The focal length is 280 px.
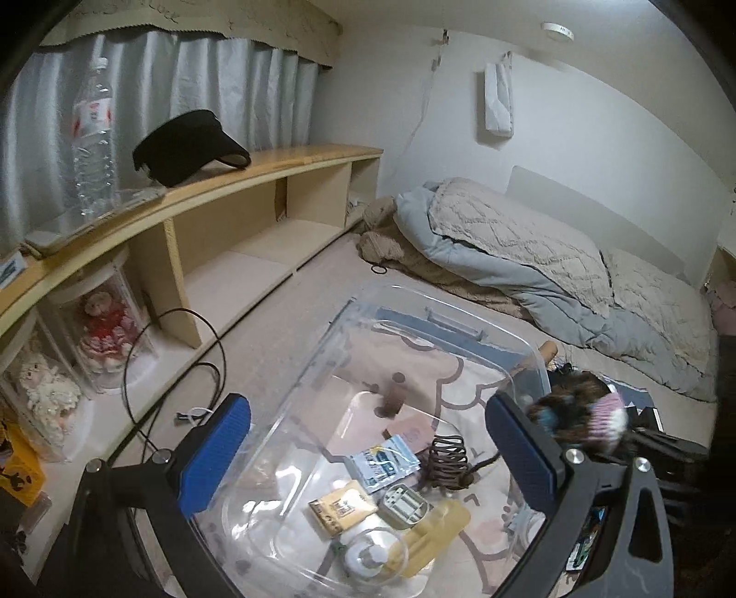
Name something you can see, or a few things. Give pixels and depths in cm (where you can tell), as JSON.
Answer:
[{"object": "black cable", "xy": [184, 350]}, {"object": "clear plastic bin", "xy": [442, 322]}, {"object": "packet", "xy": [384, 462], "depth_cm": 36.5}, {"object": "yellow card", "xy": [341, 506], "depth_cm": 29.2}]

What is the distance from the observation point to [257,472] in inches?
12.31

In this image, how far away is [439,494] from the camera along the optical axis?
349 millimetres

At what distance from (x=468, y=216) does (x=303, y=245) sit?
0.511 metres

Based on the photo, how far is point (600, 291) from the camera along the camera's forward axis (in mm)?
674

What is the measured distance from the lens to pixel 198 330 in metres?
0.484

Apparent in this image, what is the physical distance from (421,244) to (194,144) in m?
0.617

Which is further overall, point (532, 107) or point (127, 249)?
point (532, 107)

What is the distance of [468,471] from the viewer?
13.84 inches

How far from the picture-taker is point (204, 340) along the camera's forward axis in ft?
1.536

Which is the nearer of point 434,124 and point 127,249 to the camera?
point 127,249

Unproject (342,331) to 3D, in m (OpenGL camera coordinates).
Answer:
(-0.046, -0.032, -0.557)

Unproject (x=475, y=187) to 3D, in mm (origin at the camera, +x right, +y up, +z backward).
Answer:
(393, 454, -877)

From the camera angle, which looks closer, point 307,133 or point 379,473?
point 379,473

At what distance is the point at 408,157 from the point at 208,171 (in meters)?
0.914

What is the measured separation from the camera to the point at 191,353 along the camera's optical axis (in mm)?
443

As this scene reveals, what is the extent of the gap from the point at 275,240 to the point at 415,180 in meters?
0.670

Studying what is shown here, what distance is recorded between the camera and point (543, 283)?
0.712 meters
